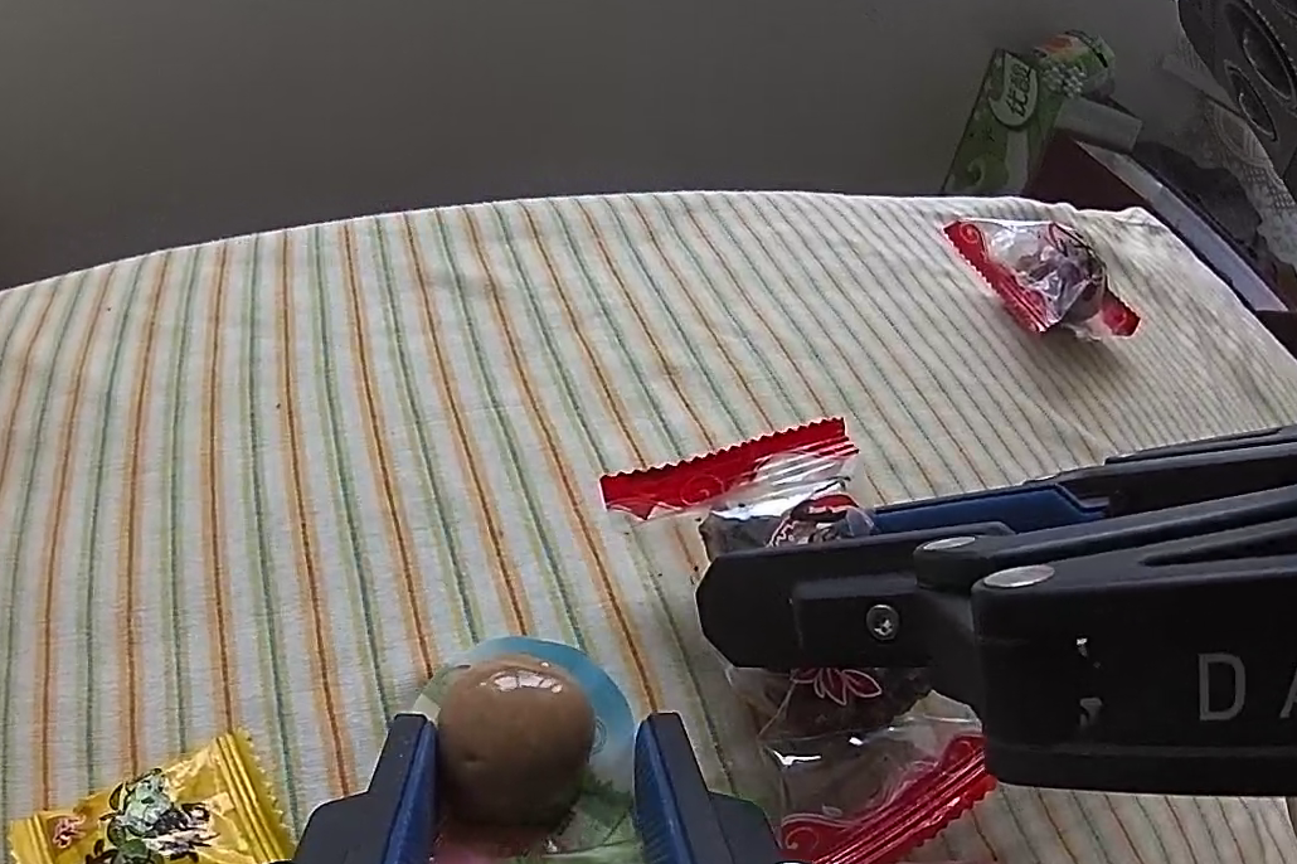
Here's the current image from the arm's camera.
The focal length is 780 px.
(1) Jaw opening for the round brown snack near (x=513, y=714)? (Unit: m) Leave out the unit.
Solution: 0.023
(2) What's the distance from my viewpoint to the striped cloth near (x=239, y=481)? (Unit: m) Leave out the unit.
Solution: 0.157
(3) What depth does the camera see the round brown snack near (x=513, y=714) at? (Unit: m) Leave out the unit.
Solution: 0.113
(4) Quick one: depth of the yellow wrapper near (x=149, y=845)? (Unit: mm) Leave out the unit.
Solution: 103
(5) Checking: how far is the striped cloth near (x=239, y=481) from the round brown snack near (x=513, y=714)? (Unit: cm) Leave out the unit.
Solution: 8.4
